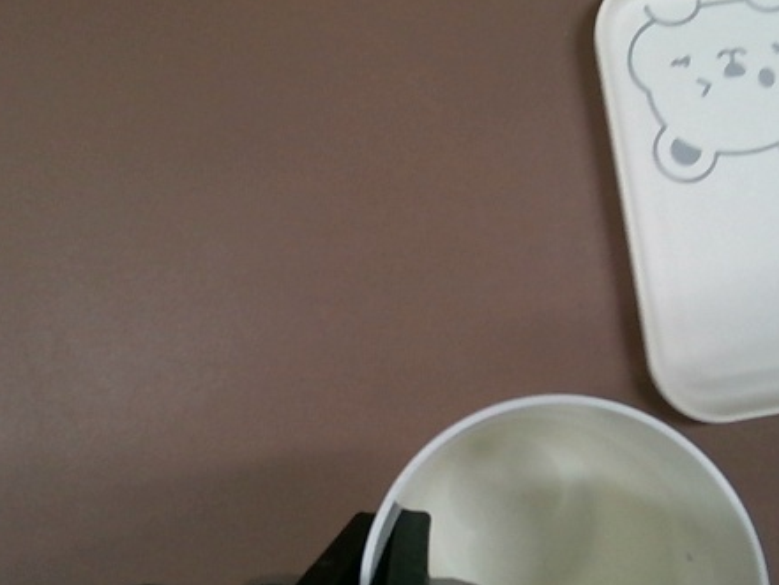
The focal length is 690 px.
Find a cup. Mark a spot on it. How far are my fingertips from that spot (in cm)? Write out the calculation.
Where the fingertips would meet: at (381, 576), depth ≈ 16.4 cm
Cup: at (562, 499), depth ≈ 20.3 cm
Ahead = object depth - fingertip depth = 20.3 - 16.4 = 3.9 cm
Right of the fingertips ≈ 5.1 cm
Down from the fingertips ≈ -0.8 cm
Straight-line distance = √(ahead² + right² + down²) = √(3.9² + 5.1² + (-0.8)²) = 6.5 cm
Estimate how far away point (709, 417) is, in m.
0.322
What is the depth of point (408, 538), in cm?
14.6
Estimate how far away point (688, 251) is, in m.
0.334
